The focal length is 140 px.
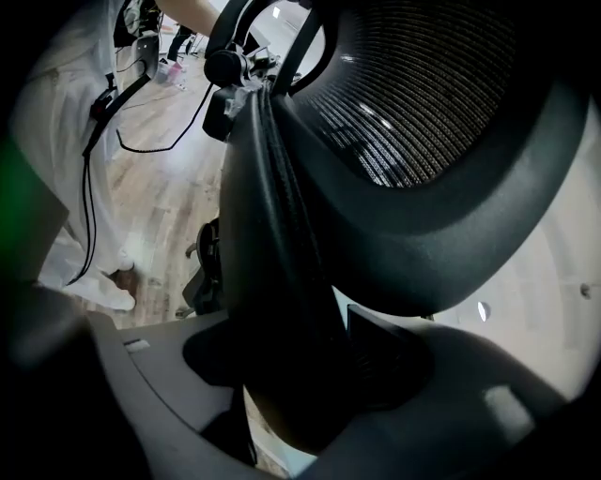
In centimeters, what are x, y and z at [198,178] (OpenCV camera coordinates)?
(-96.8, -56.0, 109.4)

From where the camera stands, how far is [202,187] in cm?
108.1

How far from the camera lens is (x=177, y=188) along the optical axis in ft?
2.997

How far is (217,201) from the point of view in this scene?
1.140m

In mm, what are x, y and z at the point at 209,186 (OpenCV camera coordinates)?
(-863, -490, 1145)

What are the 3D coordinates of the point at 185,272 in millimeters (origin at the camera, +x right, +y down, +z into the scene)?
(-756, 221, 753)

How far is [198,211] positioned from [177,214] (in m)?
0.172

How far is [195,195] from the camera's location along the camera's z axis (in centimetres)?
101.5

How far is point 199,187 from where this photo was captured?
3.483 feet

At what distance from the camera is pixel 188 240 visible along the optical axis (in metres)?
0.845

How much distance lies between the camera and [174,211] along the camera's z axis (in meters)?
0.842

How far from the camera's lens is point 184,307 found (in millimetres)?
656

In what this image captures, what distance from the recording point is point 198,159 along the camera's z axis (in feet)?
3.843
